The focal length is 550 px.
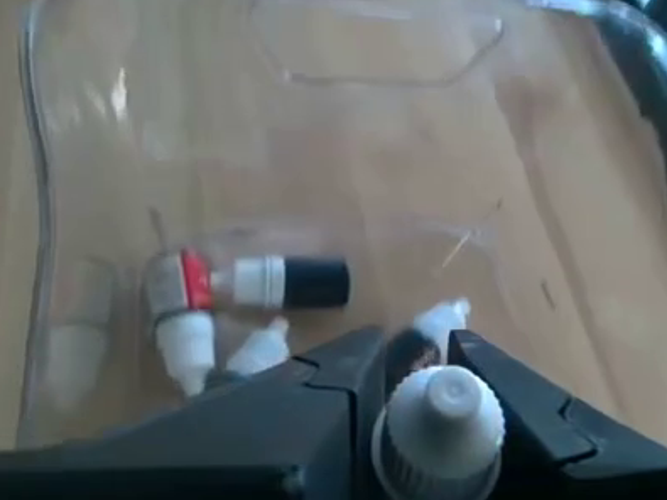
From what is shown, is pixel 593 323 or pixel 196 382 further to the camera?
pixel 593 323

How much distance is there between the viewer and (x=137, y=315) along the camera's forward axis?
0.649 ft

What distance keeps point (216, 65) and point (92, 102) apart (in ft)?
0.19

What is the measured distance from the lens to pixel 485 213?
0.819 feet

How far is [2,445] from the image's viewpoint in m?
0.17

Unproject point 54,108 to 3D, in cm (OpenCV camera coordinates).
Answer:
(-11.4, -5.8, 23.4)

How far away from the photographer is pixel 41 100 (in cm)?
23.4

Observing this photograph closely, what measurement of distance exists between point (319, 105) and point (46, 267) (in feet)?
0.45

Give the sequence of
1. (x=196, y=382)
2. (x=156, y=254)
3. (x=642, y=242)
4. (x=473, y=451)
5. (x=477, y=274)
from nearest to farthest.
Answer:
(x=473, y=451)
(x=196, y=382)
(x=156, y=254)
(x=477, y=274)
(x=642, y=242)

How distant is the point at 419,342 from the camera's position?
0.20 meters

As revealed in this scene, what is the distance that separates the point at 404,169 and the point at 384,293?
0.213 feet

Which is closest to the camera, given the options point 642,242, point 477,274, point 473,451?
point 473,451

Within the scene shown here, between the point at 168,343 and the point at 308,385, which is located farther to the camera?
the point at 168,343

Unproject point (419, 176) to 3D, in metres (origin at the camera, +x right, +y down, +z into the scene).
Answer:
(0.040, -0.034, 0.253)

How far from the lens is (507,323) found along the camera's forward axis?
22.3cm

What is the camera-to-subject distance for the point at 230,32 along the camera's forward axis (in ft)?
0.90

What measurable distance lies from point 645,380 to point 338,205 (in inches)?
5.88

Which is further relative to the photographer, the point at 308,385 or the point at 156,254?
the point at 156,254

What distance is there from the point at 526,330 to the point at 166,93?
186 millimetres

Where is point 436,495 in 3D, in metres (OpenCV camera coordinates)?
(0.013, 0.031, 0.069)

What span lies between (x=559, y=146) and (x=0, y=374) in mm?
262

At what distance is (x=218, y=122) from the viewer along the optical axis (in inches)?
9.71

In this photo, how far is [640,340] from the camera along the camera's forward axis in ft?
0.76
